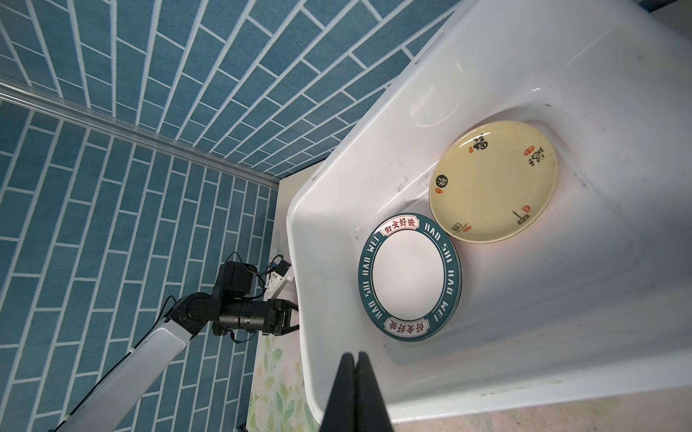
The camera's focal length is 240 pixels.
Q: Depth estimate for point (80,270), please. [cm] Just the number.
A: 52.6
Q: Using depth, how far is point (91,368) from point (586,165) in cm? Just the number.
A: 92.9
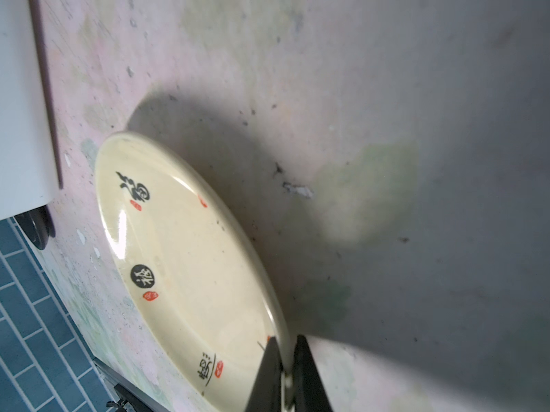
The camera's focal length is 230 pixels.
Q: Depth estimate for point (121,260), please. [cm] Just the number.
A: 16.1
Q: Using depth, how far is point (121,260) from point (143,167) in cm? Just the number.
A: 7.8
